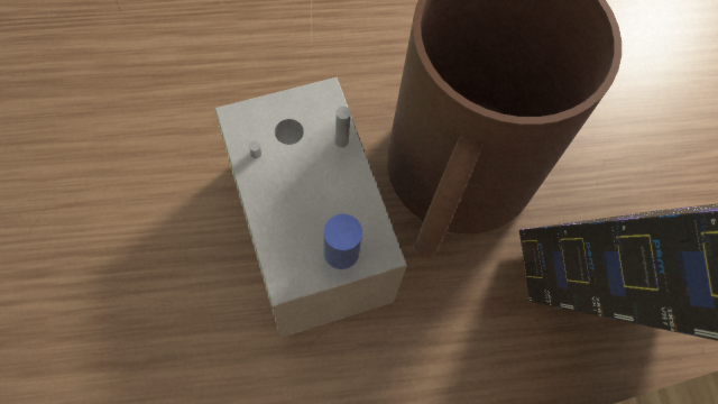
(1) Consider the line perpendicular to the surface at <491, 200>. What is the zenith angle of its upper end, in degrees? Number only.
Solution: 90
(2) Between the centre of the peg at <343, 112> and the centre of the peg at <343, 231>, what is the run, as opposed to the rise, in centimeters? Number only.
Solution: 5
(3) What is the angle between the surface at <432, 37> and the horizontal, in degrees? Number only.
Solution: 90
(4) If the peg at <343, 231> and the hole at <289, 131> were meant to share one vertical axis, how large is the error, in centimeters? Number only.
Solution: 6
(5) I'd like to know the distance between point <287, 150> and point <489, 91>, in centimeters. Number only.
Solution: 13
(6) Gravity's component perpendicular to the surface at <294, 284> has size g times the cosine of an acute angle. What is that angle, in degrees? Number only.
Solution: 0
